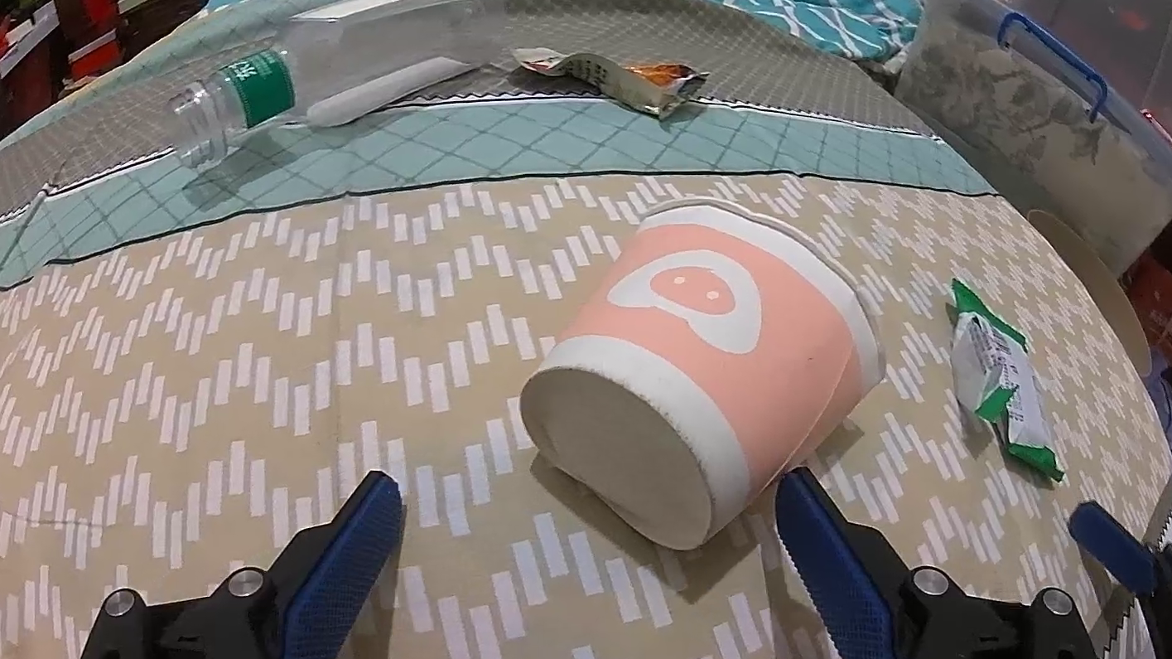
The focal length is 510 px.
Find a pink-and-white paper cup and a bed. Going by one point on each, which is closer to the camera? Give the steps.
Pink-and-white paper cup: at (688, 360), depth ≈ 9.7 cm
Bed: at (191, 369), depth ≈ 12.6 cm
Comparison: 9.7 < 12.6
Closer to the camera: pink-and-white paper cup
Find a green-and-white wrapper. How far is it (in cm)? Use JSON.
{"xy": [999, 377], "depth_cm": 15.1}
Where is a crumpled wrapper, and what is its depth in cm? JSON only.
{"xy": [614, 79], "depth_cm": 26.7}
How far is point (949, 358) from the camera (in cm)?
18.6
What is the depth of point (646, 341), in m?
0.099
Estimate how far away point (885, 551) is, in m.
0.077
